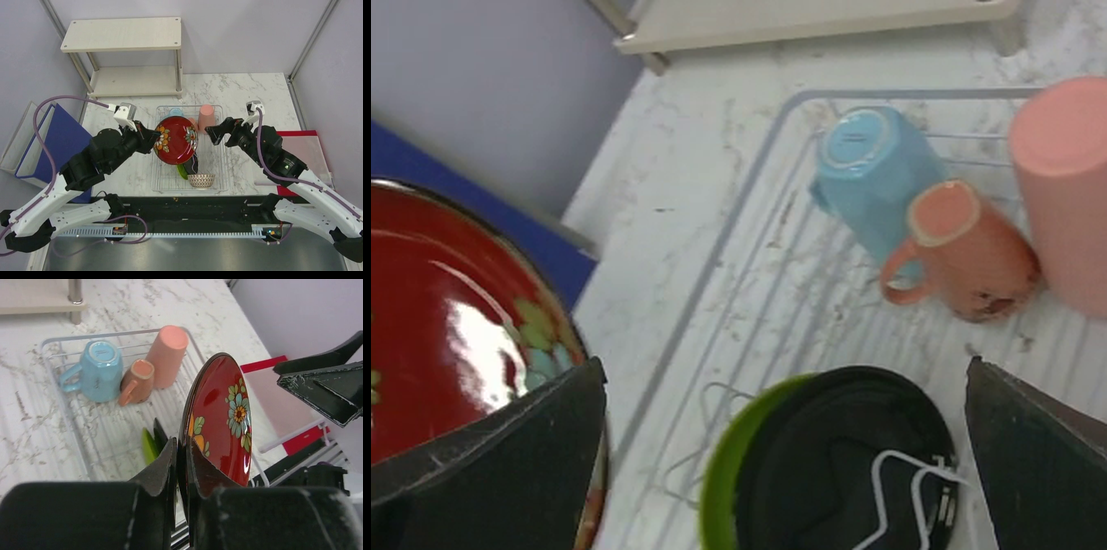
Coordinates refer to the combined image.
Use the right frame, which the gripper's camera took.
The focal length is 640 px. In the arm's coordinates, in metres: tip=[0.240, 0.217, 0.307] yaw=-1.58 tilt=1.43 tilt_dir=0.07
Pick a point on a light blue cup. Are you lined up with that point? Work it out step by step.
Light blue cup: pixel (869, 174)
Where the gripper would land, going straight down: (1045, 548)
Error right in the image ≈ -0.038 m
Error up in the image ≈ 0.203 m
Image right, in the arm's axes = (cos(yaw), sin(yaw)) = (cos(-1.58), sin(-1.58)) = (-0.009, -1.000)
Image up, in the arm's axes = (-sin(yaw), cos(yaw)) = (1.000, -0.009)
Move = error right · image right + error up · image up = -0.038 · (-0.009, -1.000) + 0.203 · (1.000, -0.009) = (0.203, 0.036) m
Target = tip + move = (0.240, 0.217) + (0.203, 0.036) = (0.443, 0.253) m
Distance to move = √(0.203² + 0.036²) = 0.206 m
Lined up (within 0.02 m)? 0.206 ≥ 0.02, so no
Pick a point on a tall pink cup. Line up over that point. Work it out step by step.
Tall pink cup: pixel (1098, 190)
Where the gripper would land, going straight down: (1045, 548)
Error right in the image ≈ 0.080 m
Error up in the image ≈ 0.133 m
Image right, in the arm's axes = (cos(yaw), sin(yaw)) = (cos(-1.58), sin(-1.58)) = (-0.009, -1.000)
Image up, in the arm's axes = (-sin(yaw), cos(yaw)) = (1.000, -0.009)
Move = error right · image right + error up · image up = 0.080 · (-0.009, -1.000) + 0.133 · (1.000, -0.009) = (0.132, -0.081) m
Target = tip + move = (0.240, 0.217) + (0.132, -0.081) = (0.372, 0.136) m
Distance to move = √(0.132² + (-0.081)²) = 0.155 m
Lined up already (within 0.02 m)? 0.155 ≥ 0.02, so no
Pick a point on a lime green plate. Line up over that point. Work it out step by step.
Lime green plate: pixel (721, 508)
Where the gripper would land, going straight down: (1045, 548)
Error right in the image ≈ -0.140 m
Error up in the image ≈ 0.017 m
Image right, in the arm's axes = (cos(yaw), sin(yaw)) = (cos(-1.58), sin(-1.58)) = (-0.009, -1.000)
Image up, in the arm's axes = (-sin(yaw), cos(yaw)) = (1.000, -0.009)
Move = error right · image right + error up · image up = -0.140 · (-0.009, -1.000) + 0.017 · (1.000, -0.009) = (0.018, 0.140) m
Target = tip + move = (0.240, 0.217) + (0.018, 0.140) = (0.258, 0.357) m
Distance to move = √(0.018² + 0.140²) = 0.141 m
Lined up already (within 0.02 m)? 0.141 ≥ 0.02, so no
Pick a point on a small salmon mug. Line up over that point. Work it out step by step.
Small salmon mug: pixel (965, 247)
Where the gripper would land, going straight down: (1045, 548)
Error right in the image ≈ 0.007 m (as if seen from straight overhead; perspective puts the point's pixel left of the landing spot)
Error up in the image ≈ 0.146 m
Image right, in the arm's axes = (cos(yaw), sin(yaw)) = (cos(-1.58), sin(-1.58)) = (-0.009, -1.000)
Image up, in the arm's axes = (-sin(yaw), cos(yaw)) = (1.000, -0.009)
Move = error right · image right + error up · image up = 0.007 · (-0.009, -1.000) + 0.146 · (1.000, -0.009) = (0.146, -0.008) m
Target = tip + move = (0.240, 0.217) + (0.146, -0.008) = (0.386, 0.209) m
Distance to move = √(0.146² + (-0.008)²) = 0.146 m
Lined up already (within 0.02 m)? 0.146 ≥ 0.02, so no
